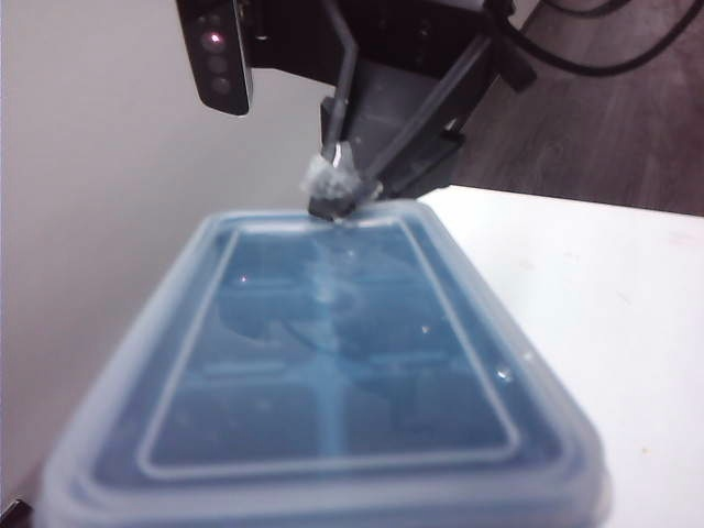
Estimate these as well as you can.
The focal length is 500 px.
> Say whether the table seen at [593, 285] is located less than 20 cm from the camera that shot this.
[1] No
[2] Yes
1
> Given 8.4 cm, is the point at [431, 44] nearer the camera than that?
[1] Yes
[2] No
2
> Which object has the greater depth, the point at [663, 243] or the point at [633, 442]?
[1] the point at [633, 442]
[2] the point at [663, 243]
2
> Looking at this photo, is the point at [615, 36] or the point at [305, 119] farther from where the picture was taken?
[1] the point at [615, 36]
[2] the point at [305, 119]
1
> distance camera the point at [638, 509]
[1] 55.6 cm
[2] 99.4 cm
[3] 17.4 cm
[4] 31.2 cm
4
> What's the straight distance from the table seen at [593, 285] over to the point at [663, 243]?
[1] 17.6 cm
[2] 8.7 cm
2
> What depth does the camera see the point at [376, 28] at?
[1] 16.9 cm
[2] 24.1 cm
1
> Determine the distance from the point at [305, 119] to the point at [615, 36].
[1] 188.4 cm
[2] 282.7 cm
1
